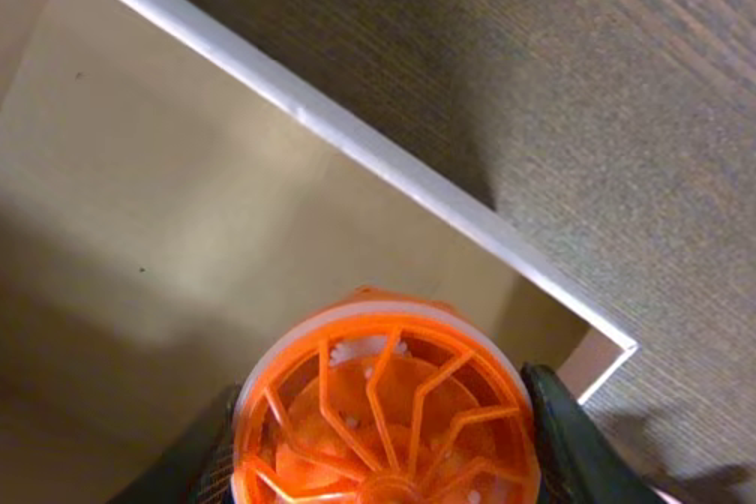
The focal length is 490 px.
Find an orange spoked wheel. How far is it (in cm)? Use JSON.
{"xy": [381, 416], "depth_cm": 7.8}
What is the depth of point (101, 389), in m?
0.22
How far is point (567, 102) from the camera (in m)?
0.18
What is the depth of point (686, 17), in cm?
17.4
